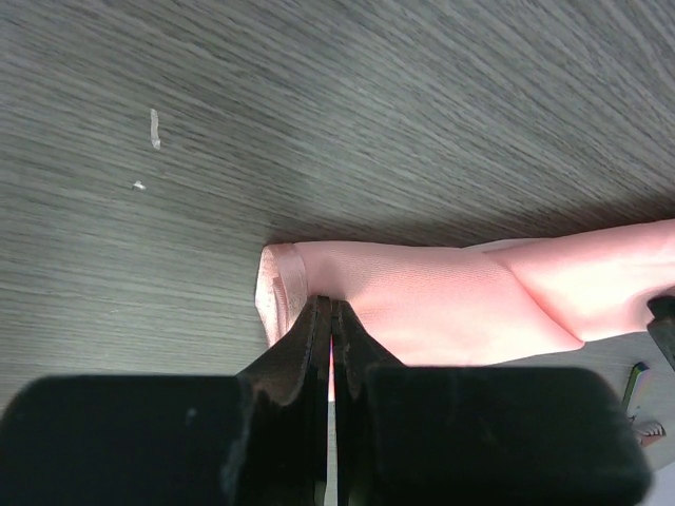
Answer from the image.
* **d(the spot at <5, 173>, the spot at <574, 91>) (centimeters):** 17.1
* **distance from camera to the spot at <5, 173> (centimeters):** 10.5
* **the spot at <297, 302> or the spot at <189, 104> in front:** spot at <189, 104>
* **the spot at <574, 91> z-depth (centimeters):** 13.8
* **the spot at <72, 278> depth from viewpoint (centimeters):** 13.0
